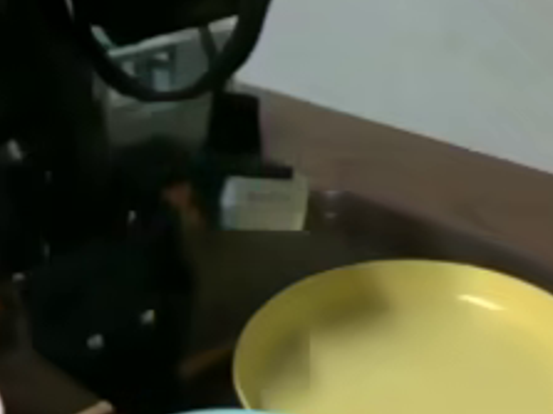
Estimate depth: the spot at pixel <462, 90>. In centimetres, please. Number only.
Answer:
66.9
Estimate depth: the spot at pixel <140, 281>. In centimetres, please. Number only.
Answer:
32.0
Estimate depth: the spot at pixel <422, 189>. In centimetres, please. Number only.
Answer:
61.0
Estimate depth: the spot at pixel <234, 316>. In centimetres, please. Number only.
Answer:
44.9
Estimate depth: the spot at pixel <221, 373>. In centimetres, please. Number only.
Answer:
40.2
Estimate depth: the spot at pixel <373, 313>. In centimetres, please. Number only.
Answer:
43.8
